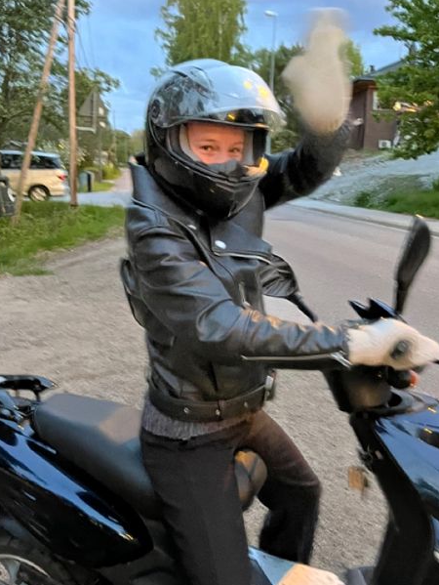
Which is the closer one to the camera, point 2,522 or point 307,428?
point 2,522

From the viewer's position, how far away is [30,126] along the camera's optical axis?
18.0 m

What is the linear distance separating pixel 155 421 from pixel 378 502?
2045mm

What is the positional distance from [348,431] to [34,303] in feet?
15.9

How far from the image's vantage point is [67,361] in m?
5.94

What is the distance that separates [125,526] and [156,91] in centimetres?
123

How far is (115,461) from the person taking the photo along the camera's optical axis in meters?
2.08

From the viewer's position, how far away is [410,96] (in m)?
21.4

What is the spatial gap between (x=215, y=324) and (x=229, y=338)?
0.05m

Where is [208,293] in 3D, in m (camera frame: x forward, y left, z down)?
(1.72, 0.03, 0.00)

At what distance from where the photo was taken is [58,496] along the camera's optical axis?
2.15 m

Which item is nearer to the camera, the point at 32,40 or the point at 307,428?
the point at 307,428

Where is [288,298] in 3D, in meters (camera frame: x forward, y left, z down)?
(2.19, -0.21, 0.02)

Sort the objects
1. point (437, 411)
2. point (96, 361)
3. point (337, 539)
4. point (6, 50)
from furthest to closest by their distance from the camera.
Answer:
point (6, 50) > point (96, 361) > point (337, 539) > point (437, 411)

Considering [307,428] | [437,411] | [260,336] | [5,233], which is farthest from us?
[5,233]

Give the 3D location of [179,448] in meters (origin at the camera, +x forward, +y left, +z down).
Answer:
(1.93, 0.11, 0.42)

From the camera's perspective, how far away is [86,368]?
574 centimetres

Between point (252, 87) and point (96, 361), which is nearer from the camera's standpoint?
point (252, 87)

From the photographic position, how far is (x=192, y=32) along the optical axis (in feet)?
199

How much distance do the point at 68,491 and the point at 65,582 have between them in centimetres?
33

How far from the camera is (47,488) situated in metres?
2.16

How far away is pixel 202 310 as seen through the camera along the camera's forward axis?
5.60 feet

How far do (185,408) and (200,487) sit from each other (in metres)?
0.21
